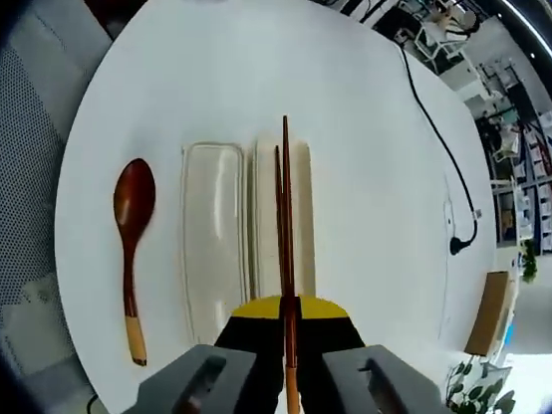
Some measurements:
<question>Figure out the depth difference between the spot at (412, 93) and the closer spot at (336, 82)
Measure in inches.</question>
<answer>The gap is 3.4 inches.</answer>
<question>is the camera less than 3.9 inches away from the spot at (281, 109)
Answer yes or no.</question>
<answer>no</answer>
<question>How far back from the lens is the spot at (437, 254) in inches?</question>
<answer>I'd say 11.3 inches.</answer>
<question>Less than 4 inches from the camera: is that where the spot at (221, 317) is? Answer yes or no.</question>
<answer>no</answer>
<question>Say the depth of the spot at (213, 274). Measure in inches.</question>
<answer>Roughly 6.6 inches.</answer>
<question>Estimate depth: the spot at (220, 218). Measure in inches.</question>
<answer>The depth is 7.0 inches.</answer>
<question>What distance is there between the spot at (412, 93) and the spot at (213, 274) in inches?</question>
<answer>Roughly 19.6 inches in a straight line.</answer>
